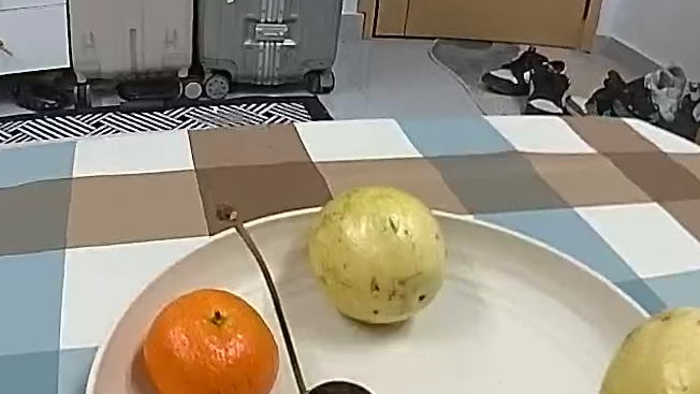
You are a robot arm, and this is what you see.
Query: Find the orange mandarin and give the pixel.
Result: 209,353
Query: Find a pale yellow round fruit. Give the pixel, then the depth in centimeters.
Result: 375,254, 25 centimetres
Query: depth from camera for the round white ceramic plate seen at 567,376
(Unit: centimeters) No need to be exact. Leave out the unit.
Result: 26
